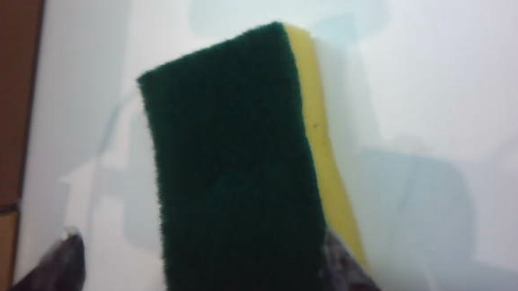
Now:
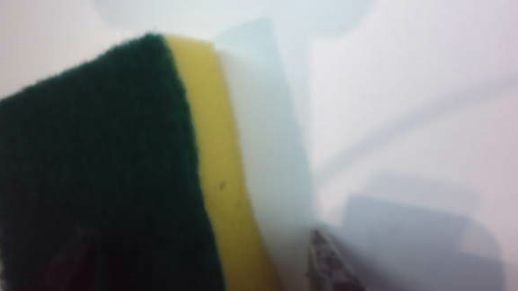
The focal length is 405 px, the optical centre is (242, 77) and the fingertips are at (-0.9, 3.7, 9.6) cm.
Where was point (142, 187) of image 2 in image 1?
[263, 119]
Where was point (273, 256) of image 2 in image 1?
[345, 184]
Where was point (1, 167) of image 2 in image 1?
[161, 108]
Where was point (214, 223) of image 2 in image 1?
[311, 146]
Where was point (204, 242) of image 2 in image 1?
[305, 156]
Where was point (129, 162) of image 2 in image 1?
[255, 103]
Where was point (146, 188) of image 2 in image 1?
[266, 119]
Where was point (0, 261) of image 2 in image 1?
[158, 169]
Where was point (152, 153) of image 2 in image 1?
[271, 97]
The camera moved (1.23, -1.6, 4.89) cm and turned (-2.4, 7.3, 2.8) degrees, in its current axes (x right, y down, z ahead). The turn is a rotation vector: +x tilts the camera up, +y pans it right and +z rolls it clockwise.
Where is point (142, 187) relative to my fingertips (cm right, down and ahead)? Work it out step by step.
Same point in image 1: (263, 119)
Lens distortion: small
Without the rotation = (263, 119) rotated by (2.4, -7.3, -2.8) degrees = (213, 102)
Disparity in y = 102 - 187 = -85 px
Pixels from centre = 102 - 77 = 25 px
Depth = (focal length · move down - pixels from centre · move ahead) / disparity = (405 · (-1.6) - 25 · 4.89) / (-85) = (-648 - 122.25) / (-85) = -770.25 / (-85) = 9.1 cm
Right of the camera = (x - centre x) · depth / focal length = (142 - 242) · 9.1 / 405 = -2.2 cm
Down from the camera = (y - centre y) · depth / focal length = (187 - 77) · 9.1 / 405 = 2.5 cm
From the fingertips = (right, down, depth) - fingertips = (-2.2, 2.5, 9.1) - (-0.9, 3.7, 9.6) = (-1.3, -1.2, -0.5) cm
Between the fingers? maybe
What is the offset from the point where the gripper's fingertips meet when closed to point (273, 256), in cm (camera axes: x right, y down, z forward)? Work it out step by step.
Same point in image 1: (345, 184)
Lens distortion: small
Without the rotation = (345, 184) rotated by (2.4, -7.3, -2.8) degrees = (295, 160)
Disparity in y = 160 - 256 = -96 px
Pixels from centre = 160 - 77 = 83 px
Depth = (focal length · move down - pixels from centre · move ahead) / disparity = (405 · (-1.6) - 83 · 4.89) / (-96) = (-648 - 405.87) / (-96) = -1053.87 / (-96) = 11.0 cm
Right of the camera = (x - centre x) · depth / focal length = (273 - 242) · 11.0 / 405 = 0.8 cm
Down from the camera = (y - centre y) · depth / focal length = (256 - 77) · 11.0 / 405 = 4.9 cm
From the fingertips = (right, down, depth) - fingertips = (0.8, 4.9, 11.0) - (-0.9, 3.7, 9.6) = (1.7, 1.2, 1.4) cm
Between the fingers? maybe
